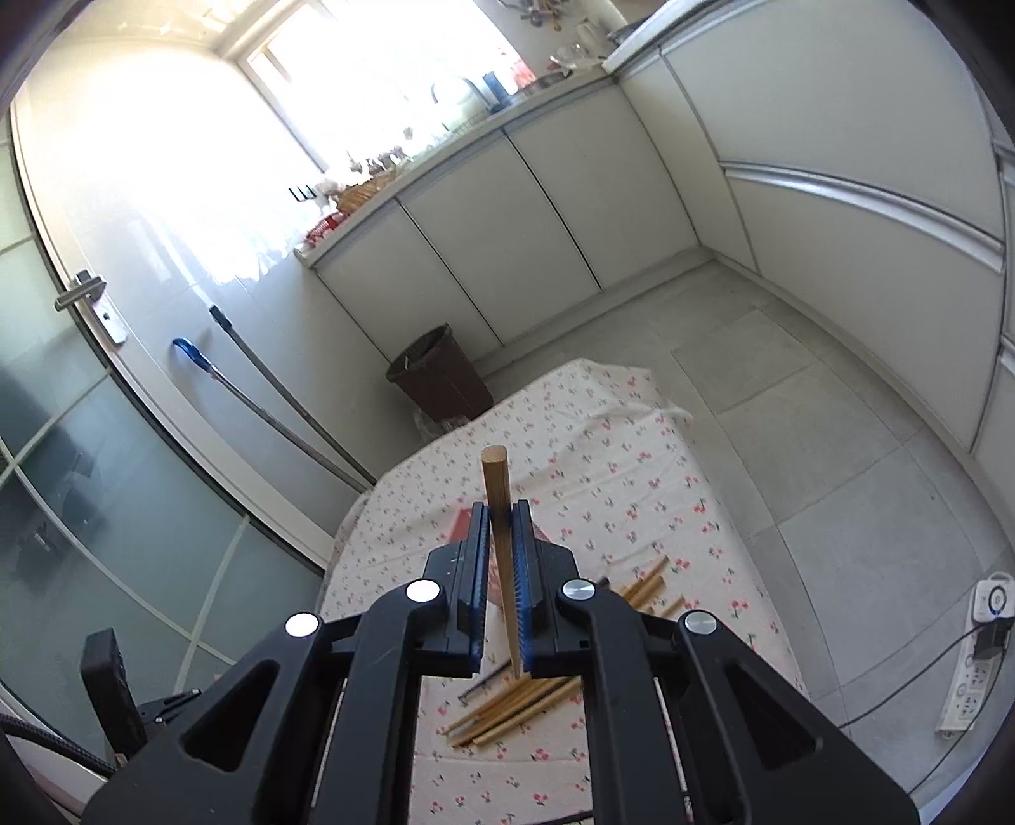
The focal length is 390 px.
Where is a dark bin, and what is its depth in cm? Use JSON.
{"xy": [431, 370], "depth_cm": 113.9}
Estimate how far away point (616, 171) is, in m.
1.013
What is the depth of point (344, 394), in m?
1.137
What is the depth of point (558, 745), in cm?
24.6
